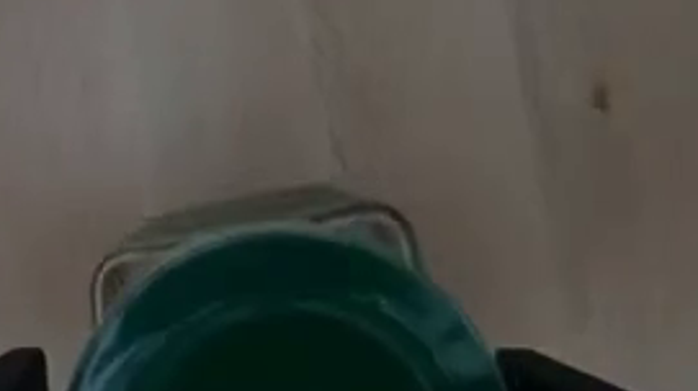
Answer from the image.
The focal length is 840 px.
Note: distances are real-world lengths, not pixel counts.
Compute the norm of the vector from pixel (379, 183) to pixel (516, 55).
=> About 4.0 cm.
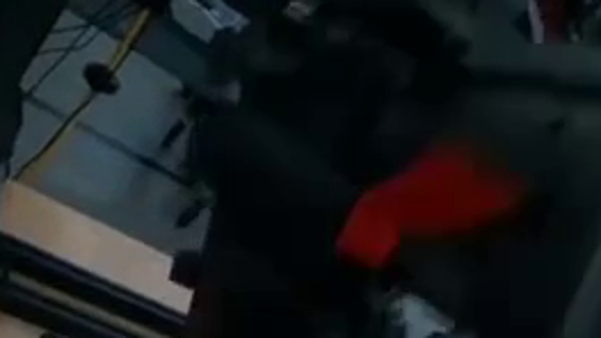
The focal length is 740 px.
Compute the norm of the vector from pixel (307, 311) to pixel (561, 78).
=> About 8.9 cm.
